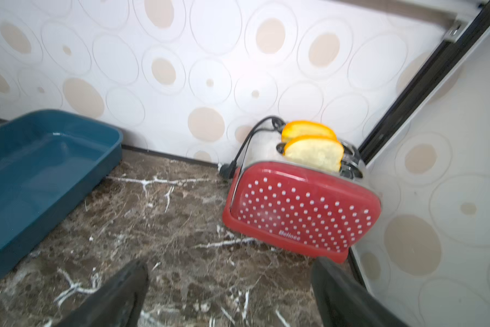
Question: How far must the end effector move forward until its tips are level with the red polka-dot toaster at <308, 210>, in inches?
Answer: That'd be 7.4 inches.

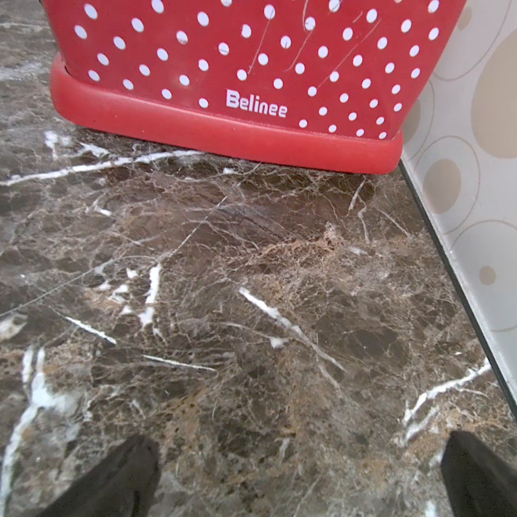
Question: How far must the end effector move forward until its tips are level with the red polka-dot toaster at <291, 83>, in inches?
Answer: That'd be 7.0 inches.

